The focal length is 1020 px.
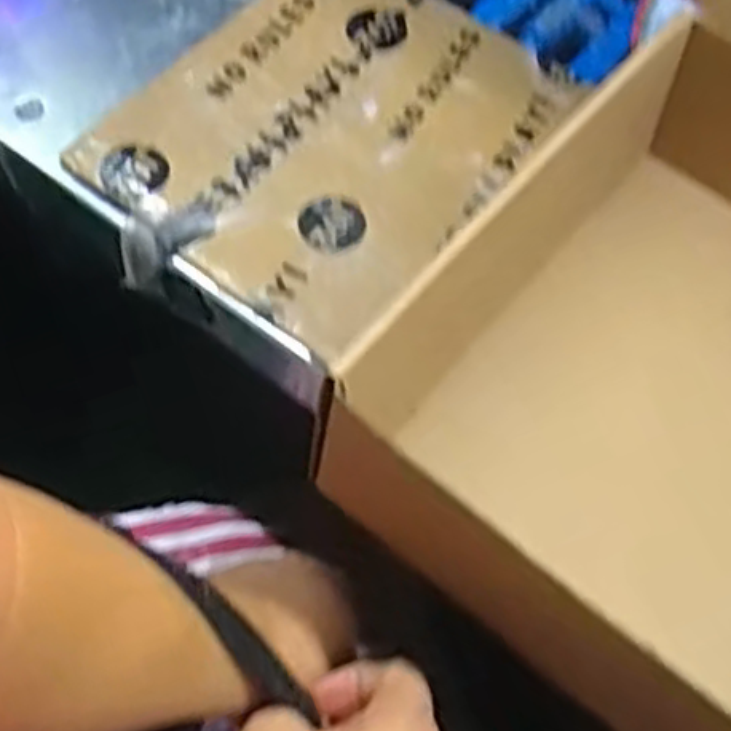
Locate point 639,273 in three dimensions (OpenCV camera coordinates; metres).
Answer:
(0.134, -0.046, 0.519)

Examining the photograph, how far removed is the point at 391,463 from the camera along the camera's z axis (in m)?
0.355

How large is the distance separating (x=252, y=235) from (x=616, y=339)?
18.4cm

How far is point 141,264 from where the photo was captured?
48.3 centimetres

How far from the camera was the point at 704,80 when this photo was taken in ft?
1.609

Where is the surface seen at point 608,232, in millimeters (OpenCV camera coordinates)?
(121, -68, 525)

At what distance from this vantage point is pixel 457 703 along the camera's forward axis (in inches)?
23.28

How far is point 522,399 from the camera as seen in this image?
1.666ft

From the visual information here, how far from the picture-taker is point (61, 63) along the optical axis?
531 mm

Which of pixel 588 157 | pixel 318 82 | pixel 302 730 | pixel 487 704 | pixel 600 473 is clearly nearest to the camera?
pixel 302 730

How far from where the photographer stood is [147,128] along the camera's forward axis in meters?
0.506

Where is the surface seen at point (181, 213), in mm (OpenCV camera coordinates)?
(-89, -73, 481)

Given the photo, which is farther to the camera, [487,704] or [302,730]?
[487,704]

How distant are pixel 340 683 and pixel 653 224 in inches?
11.02

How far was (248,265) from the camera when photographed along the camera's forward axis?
472 mm

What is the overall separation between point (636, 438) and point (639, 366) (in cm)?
3.6

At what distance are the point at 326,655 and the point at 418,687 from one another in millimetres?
48

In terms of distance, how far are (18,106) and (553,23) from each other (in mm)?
332

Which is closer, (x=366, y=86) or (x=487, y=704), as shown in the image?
(x=366, y=86)

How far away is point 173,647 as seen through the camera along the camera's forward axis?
1.054 ft

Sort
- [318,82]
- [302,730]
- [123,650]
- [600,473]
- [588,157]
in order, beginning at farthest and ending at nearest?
[318,82], [600,473], [588,157], [302,730], [123,650]

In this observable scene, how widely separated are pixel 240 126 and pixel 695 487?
0.913ft

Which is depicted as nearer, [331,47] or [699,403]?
[699,403]
